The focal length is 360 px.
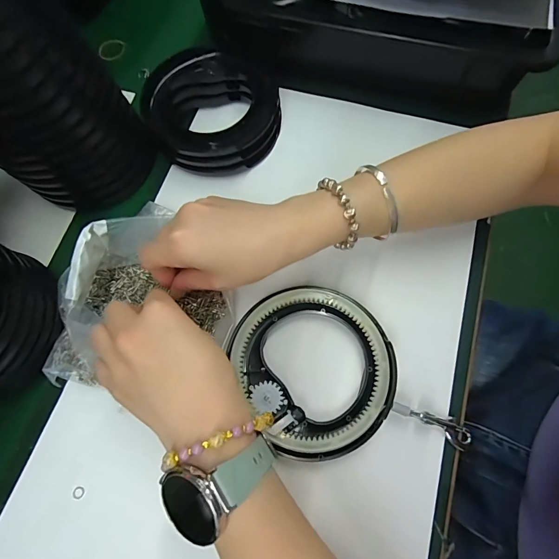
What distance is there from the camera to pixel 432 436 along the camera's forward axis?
0.285 m

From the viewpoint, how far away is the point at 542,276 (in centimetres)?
110.5

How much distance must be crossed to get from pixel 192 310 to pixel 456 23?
0.357 metres

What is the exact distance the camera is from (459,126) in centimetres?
38.2

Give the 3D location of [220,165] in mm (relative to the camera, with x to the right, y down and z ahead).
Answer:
(-57, -110, 346)

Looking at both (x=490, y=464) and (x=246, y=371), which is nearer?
(x=246, y=371)

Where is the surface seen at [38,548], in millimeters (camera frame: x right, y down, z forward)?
(-183, 204, 272)

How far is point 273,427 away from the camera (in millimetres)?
267

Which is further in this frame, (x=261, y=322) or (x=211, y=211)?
(x=261, y=322)

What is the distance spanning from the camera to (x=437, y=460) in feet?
0.915

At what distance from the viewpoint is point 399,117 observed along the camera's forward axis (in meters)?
0.394

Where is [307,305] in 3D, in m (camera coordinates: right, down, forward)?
(0.024, 0.022, 0.304)

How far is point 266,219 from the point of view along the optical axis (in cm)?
25.0

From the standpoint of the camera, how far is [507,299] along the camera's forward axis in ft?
3.820

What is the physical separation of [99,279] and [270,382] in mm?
180

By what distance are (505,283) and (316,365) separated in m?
1.097

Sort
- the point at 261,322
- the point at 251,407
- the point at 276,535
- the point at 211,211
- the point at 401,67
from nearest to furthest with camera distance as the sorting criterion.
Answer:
the point at 276,535, the point at 211,211, the point at 251,407, the point at 261,322, the point at 401,67

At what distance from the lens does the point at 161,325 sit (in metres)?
0.220

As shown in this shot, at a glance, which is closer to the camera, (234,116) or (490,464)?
(490,464)

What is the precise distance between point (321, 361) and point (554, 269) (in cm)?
111.5

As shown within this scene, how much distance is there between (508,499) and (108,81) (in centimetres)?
51.2

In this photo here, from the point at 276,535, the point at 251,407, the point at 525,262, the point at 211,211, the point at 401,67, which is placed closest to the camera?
the point at 276,535

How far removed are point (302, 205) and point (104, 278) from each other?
0.193 meters
